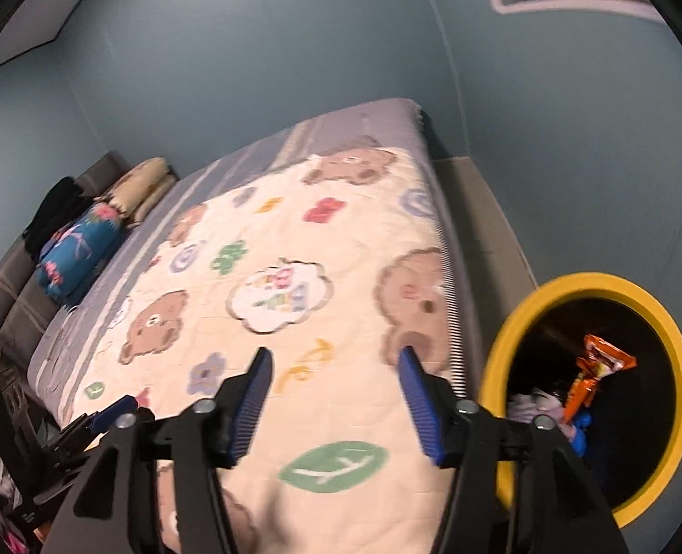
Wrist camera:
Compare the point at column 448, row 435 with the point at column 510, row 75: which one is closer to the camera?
The point at column 448, row 435
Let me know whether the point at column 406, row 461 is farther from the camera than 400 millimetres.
Nope
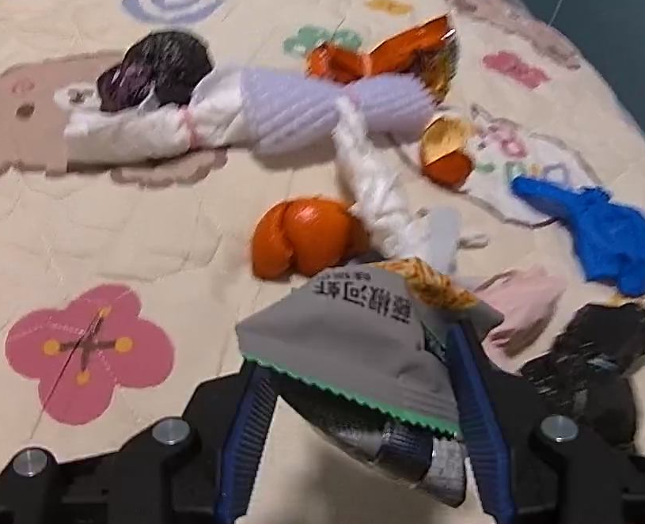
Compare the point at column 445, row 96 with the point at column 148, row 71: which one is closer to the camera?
The point at column 148, row 71
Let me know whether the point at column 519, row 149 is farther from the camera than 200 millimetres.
Yep
